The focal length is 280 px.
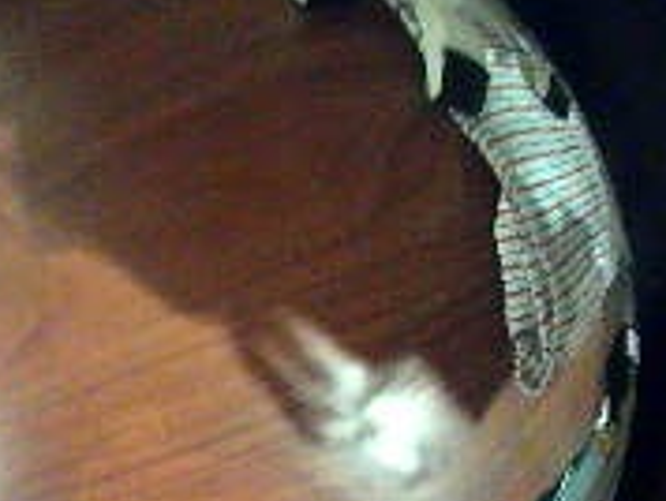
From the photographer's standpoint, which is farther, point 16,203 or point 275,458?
point 275,458

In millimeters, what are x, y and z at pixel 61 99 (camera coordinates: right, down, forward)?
(-54, -44, 45)

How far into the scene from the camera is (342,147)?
67 millimetres

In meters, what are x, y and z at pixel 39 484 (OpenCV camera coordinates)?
(-0.091, 0.083, 0.036)

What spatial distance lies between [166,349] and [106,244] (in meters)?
0.029

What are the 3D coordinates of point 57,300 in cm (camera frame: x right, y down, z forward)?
(-6.2, 0.8, 4.4)

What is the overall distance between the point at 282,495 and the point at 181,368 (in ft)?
0.170

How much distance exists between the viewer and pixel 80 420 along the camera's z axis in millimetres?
45

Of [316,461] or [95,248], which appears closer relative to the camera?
[95,248]

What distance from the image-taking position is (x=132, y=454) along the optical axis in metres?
0.050

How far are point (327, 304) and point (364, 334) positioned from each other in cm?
1.2

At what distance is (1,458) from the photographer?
0.098ft

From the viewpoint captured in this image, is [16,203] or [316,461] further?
[316,461]

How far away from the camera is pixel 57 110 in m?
0.045

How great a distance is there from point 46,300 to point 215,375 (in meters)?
0.048

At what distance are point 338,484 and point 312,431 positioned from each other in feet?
0.077

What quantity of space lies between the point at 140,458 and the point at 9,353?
0.053m

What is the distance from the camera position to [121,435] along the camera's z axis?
0.162ft

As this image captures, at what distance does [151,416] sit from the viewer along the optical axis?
53 mm

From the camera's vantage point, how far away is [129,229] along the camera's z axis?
0.051 meters

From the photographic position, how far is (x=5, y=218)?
0.127 feet
